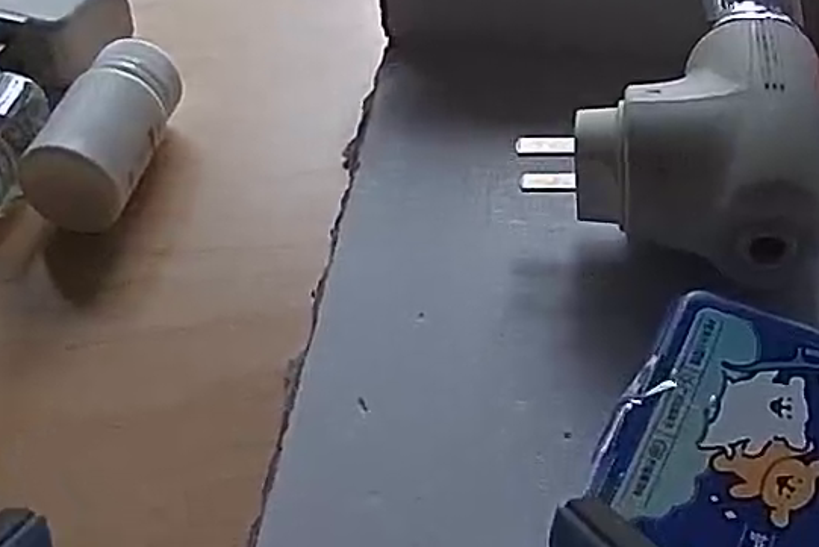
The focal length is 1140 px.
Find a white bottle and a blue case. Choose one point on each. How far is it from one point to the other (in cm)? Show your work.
White bottle: at (85, 167), depth ≈ 29.4 cm
Blue case: at (759, 434), depth ≈ 20.2 cm
Gap in the image plane ≈ 15.4 cm
Depth gap = 29.4 - 20.2 = 9.2 cm
Distance = √(gap in the image plane² + depth gap²) = √(15.4² + 9.2²) = 17.9 cm
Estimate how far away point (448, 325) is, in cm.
27.2
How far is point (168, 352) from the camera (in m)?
0.280
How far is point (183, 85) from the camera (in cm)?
35.9
